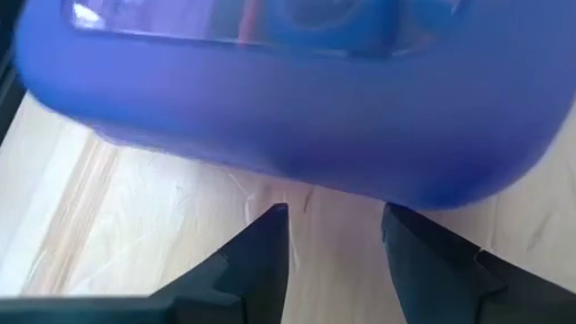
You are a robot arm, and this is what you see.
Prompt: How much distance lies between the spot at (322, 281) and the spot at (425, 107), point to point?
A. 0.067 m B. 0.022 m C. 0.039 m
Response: A

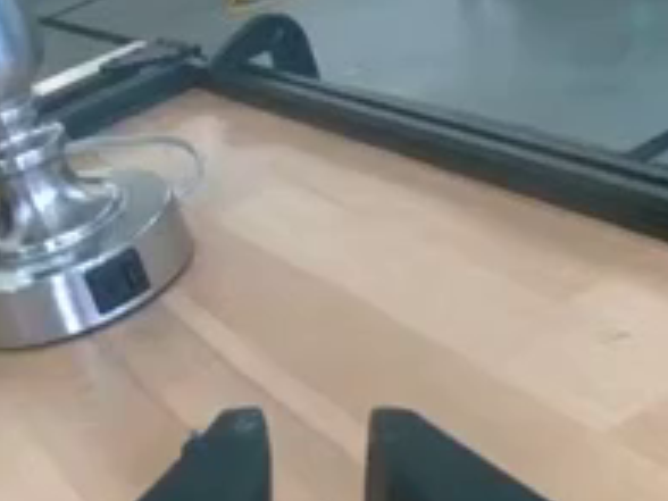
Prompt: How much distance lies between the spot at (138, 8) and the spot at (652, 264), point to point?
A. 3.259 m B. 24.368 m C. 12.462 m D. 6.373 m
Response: A

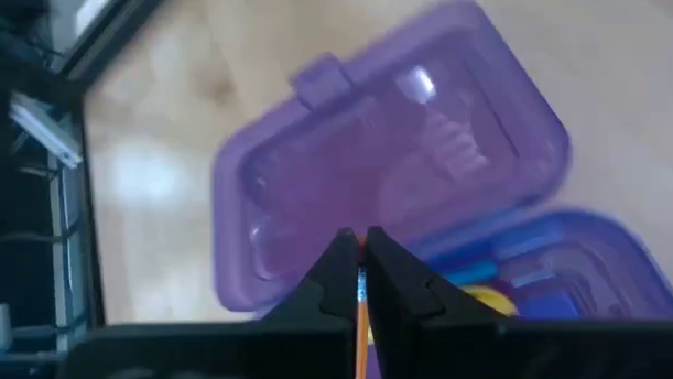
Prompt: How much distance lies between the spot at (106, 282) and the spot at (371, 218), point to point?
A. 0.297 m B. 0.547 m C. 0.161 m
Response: A

